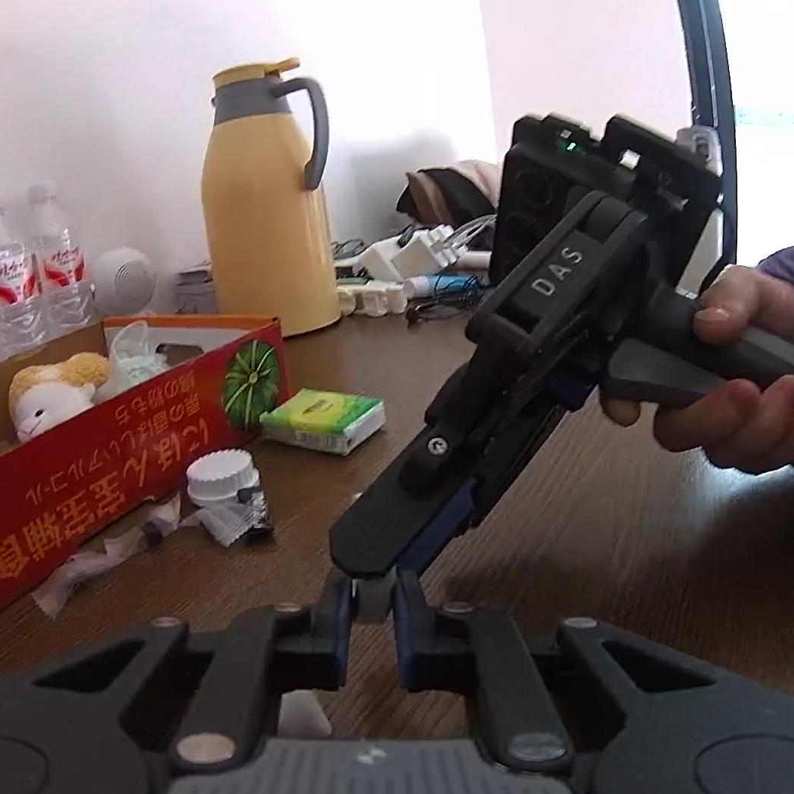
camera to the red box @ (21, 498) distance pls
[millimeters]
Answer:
Depth: 228 millimeters.
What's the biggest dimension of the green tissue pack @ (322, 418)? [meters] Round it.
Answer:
0.07 meters, roughly.
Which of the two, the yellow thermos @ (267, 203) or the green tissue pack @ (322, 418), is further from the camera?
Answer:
The yellow thermos, I'd say.
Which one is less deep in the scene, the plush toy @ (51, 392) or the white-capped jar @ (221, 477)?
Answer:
The nearer one is the white-capped jar.
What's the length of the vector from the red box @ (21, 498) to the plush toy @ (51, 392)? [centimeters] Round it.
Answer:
Around 17 centimeters, point to point.
